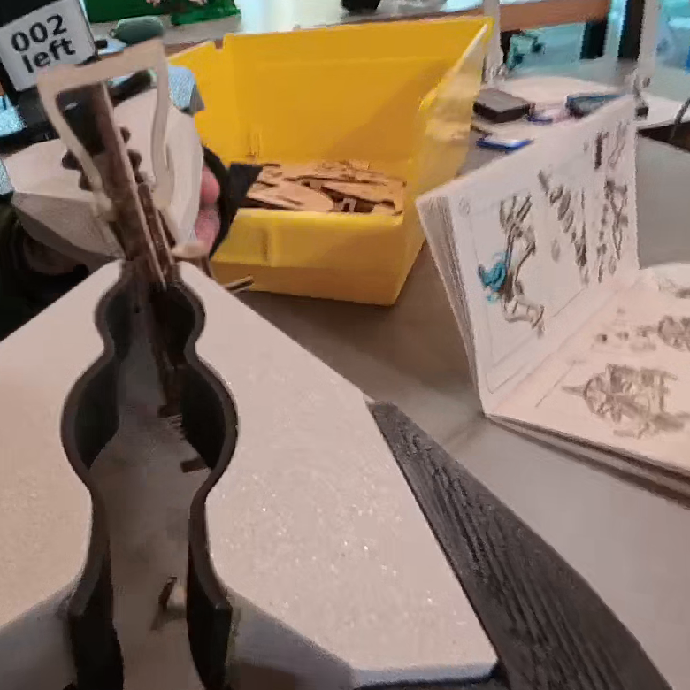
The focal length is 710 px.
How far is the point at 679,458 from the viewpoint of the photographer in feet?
0.884

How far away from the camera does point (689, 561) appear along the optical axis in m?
0.241

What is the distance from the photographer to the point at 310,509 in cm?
8.2

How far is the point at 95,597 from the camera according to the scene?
0.069 m

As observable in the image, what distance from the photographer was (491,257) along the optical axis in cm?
29.2

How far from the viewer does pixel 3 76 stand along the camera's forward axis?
27.4cm

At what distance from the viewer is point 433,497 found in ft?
0.287

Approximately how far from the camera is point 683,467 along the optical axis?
10.47 inches

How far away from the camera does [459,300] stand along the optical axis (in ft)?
0.927
